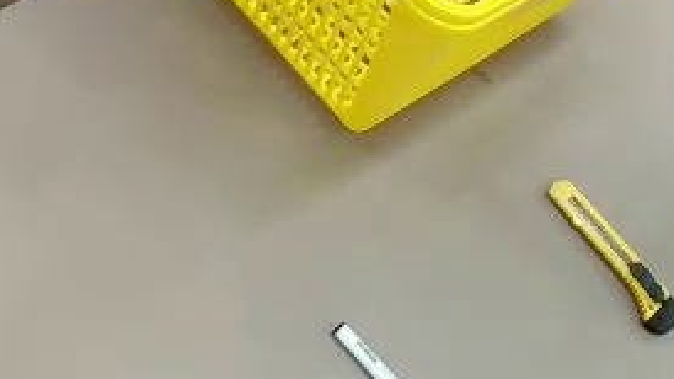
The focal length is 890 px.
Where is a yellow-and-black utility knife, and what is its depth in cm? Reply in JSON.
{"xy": [653, 303], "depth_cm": 65.4}
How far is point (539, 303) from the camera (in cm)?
63.7
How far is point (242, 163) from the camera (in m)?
0.612
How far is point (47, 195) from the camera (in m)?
0.565
